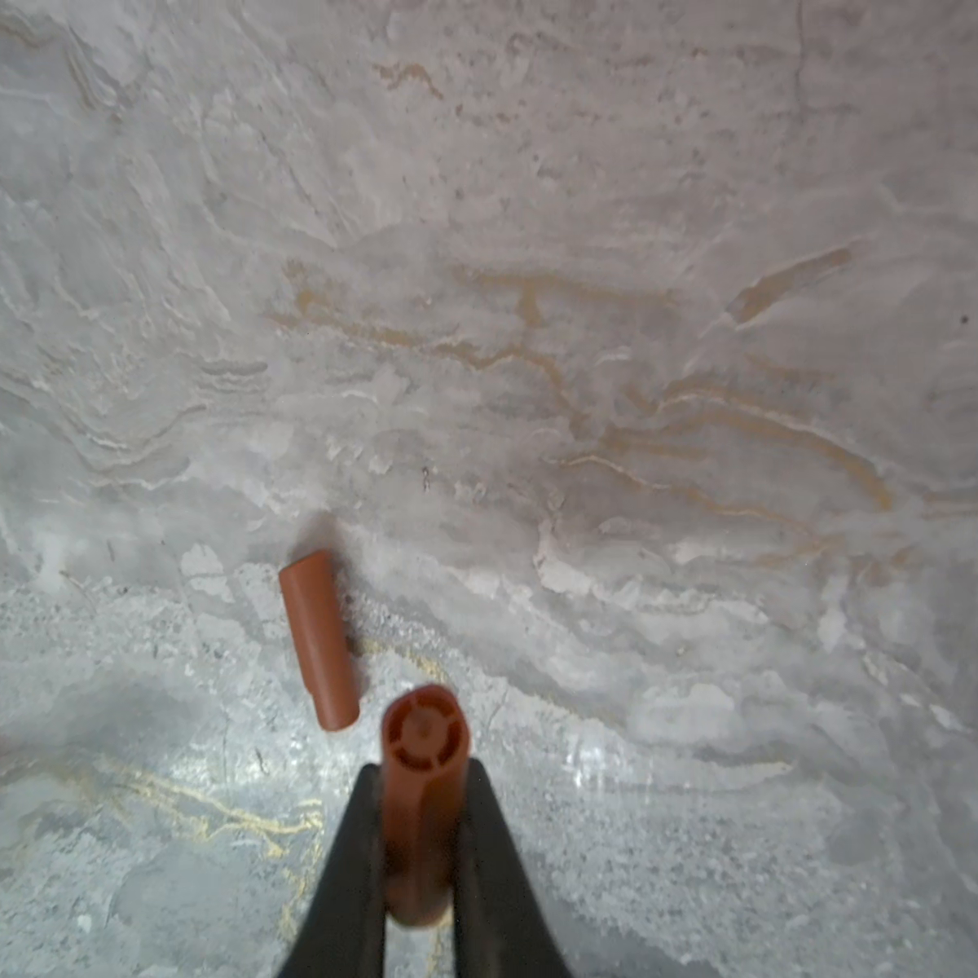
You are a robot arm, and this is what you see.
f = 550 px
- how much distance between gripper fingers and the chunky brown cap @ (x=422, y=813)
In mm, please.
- Around 24 mm.
